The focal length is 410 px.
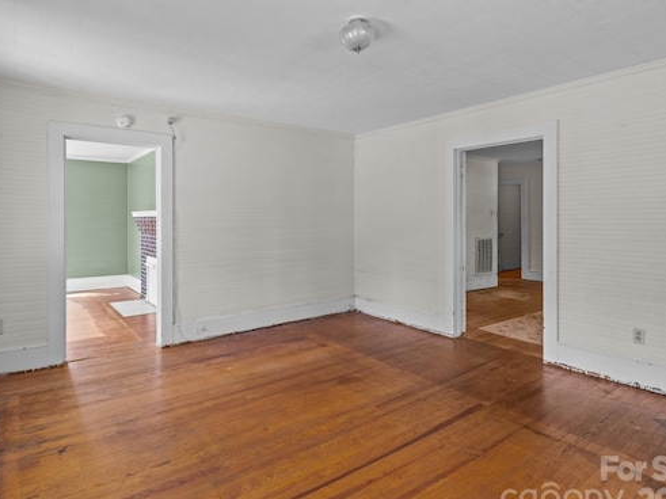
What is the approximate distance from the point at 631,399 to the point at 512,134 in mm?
2407

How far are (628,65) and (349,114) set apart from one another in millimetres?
2470

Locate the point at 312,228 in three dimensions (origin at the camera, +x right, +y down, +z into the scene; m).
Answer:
(-0.28, -0.28, 5.45)

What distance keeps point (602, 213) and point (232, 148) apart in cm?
364

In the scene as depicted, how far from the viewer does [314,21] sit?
8.02ft

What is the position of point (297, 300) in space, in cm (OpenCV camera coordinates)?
(-47, 66, 533)

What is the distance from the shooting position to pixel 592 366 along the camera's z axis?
3.61 m

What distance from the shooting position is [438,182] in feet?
15.7

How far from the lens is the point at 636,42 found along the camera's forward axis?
2.84 metres

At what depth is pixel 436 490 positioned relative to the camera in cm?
202

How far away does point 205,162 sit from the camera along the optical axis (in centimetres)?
445

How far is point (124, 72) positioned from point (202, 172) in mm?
1396

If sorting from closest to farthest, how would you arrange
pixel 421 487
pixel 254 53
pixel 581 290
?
pixel 421 487 < pixel 254 53 < pixel 581 290

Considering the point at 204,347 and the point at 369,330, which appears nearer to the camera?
the point at 204,347

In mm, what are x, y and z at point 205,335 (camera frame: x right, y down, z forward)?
(-1418, 950, 4478)

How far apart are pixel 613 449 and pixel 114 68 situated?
419cm

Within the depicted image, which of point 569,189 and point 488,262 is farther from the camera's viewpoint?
point 488,262

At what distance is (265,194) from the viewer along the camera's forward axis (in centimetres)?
496

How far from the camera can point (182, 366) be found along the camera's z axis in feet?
11.9

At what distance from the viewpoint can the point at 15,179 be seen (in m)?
3.33

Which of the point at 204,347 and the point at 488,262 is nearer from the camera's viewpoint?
the point at 204,347

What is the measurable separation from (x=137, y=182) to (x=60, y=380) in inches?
194

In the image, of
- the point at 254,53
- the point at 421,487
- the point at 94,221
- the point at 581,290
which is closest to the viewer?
the point at 421,487
